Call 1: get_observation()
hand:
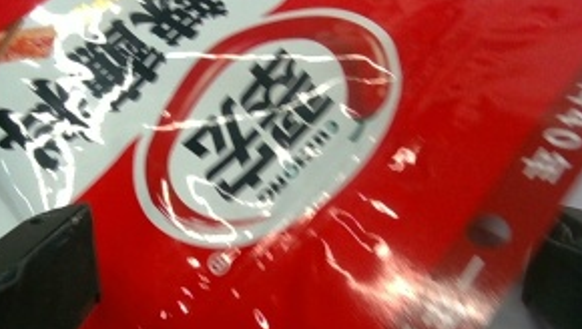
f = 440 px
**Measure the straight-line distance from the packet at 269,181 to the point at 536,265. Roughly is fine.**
6 cm.

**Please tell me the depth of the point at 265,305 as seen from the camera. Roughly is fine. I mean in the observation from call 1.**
10 cm.

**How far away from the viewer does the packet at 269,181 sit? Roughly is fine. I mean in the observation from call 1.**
12 cm.

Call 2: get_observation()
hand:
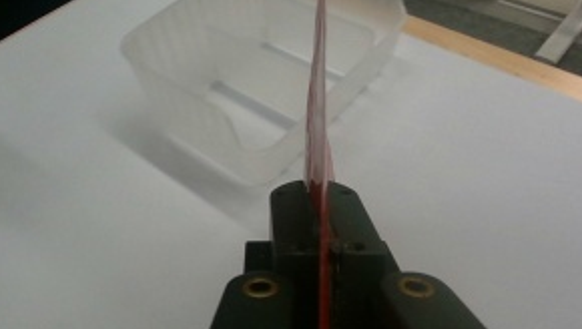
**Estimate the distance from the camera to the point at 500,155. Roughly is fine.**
37 cm.

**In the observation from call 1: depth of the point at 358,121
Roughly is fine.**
12 cm.

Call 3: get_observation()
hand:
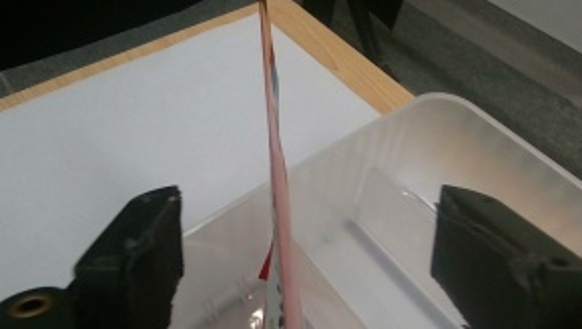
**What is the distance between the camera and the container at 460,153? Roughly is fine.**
30 cm.

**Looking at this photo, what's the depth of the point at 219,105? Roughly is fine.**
40 cm.

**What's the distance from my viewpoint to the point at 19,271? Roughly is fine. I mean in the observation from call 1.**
6 cm.

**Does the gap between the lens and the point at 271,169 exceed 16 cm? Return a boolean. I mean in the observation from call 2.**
True

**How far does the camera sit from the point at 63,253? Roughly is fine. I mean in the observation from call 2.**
33 cm.

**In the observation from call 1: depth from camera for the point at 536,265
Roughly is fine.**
8 cm.

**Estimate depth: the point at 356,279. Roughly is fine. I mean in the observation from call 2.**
8 cm.

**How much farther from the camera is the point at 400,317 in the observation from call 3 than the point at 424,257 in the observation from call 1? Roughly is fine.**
19 cm.

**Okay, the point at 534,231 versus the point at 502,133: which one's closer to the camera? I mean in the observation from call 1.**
The point at 534,231.

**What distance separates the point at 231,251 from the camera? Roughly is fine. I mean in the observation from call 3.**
24 cm.

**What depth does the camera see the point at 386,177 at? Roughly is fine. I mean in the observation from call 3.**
28 cm.

